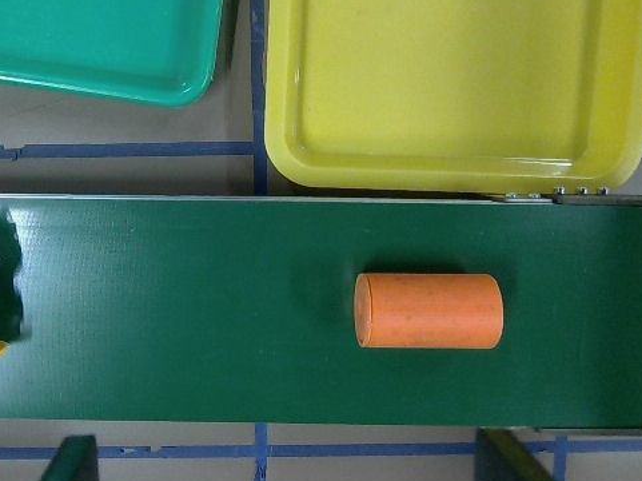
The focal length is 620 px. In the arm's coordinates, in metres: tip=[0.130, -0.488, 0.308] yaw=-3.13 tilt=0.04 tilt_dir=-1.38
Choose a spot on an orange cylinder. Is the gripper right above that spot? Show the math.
Orange cylinder: pixel (403, 309)
Going straight down, the gripper lands at: (259, 285)
Gap right in the image ≈ 0.086 m
Gap up in the image ≈ -0.012 m
Image right, in the arm's axes = (cos(yaw), sin(yaw)) = (cos(-3.13), sin(-3.13)) = (-1.000, -0.012)
Image up, in the arm's axes = (-sin(yaw), cos(yaw)) = (0.012, -1.000)
Move = gap right × image right + gap up × image up = 0.086 × (-1.000, -0.012) + (-0.012) × (0.012, -1.000) = (-0.086, 0.011) m
Target = tip + move = (0.130, -0.488) + (-0.086, 0.011) = (0.044, -0.477) m
Length of the move = √((-0.086)² + 0.011²) = 0.087 m
Lined up (within 0.02 m)? 0.087 ≥ 0.02, so no
